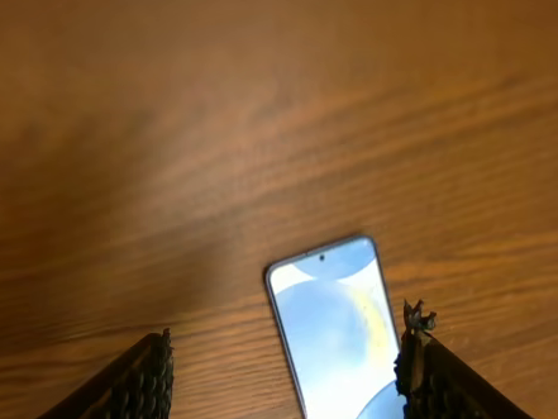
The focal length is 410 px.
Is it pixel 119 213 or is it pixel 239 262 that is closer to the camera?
pixel 119 213

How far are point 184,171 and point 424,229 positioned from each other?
169mm

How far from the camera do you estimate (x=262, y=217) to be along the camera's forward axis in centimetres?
25.6

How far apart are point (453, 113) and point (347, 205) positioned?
0.105m

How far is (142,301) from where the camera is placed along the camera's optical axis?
0.236 meters

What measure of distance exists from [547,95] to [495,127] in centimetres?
5.6

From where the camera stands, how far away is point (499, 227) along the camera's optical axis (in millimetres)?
308

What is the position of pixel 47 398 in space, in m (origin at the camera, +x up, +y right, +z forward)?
(-0.104, -0.128, 0.223)

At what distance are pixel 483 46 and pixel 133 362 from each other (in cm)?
31.8

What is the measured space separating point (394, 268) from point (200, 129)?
0.520ft

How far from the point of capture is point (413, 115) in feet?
0.933

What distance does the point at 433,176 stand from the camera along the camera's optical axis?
0.952ft

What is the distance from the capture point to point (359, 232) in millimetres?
275

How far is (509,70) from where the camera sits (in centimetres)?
30.7

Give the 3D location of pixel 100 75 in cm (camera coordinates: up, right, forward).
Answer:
(7.5, -10.0, 22.7)

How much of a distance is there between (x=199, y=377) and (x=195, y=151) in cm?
13.6

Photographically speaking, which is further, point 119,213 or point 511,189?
point 511,189

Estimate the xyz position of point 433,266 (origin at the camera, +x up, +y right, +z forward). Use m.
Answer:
(-0.040, 0.109, 0.292)

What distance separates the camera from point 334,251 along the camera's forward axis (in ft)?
0.855

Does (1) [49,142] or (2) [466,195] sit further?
(2) [466,195]

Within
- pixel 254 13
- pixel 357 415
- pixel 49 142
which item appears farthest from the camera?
pixel 357 415

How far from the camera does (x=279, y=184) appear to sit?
258 mm

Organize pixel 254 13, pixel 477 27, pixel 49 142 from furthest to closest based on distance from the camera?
pixel 477 27, pixel 254 13, pixel 49 142
